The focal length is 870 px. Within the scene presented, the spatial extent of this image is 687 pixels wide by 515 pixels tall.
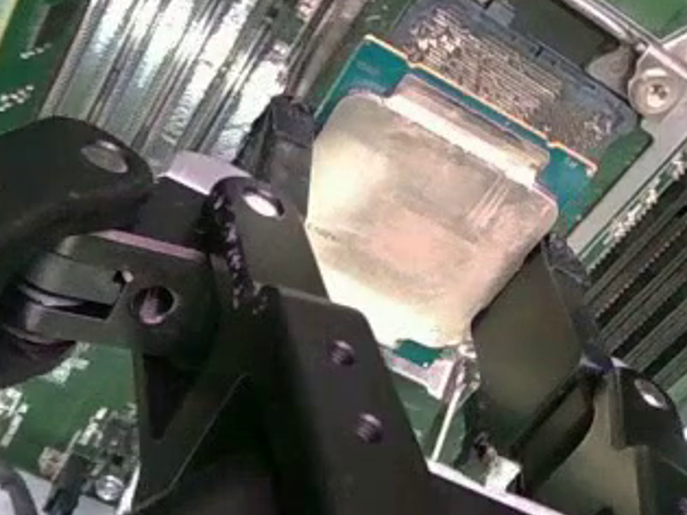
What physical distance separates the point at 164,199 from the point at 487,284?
0.06 metres

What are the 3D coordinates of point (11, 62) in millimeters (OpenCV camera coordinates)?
(-55, -32, 144)

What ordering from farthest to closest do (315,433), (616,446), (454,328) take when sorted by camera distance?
(454,328), (616,446), (315,433)

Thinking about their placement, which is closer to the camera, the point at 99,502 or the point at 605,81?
the point at 605,81

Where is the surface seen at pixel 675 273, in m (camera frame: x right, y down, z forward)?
(0.075, 0.004, 0.194)

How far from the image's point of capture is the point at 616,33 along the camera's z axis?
6.20 inches

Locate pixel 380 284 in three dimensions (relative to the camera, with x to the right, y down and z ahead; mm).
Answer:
(7, 5, 153)

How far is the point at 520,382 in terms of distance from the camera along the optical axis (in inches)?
5.36

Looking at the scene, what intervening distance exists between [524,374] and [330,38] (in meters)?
0.07

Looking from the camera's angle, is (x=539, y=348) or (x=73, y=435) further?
(x=73, y=435)

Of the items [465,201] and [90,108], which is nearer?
[465,201]

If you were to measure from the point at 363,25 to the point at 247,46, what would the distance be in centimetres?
2.3

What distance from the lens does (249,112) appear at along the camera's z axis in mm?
176

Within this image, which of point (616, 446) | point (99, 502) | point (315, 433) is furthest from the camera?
point (99, 502)

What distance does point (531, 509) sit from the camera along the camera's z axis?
0.298 feet

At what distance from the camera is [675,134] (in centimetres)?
17.5

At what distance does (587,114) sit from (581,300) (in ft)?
0.16

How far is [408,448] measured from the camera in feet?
0.26

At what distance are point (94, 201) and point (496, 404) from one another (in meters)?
0.07

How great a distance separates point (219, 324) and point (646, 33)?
0.11 meters

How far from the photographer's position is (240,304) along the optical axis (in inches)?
3.79

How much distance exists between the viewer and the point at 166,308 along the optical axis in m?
0.10

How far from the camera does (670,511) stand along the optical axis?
9.0 centimetres
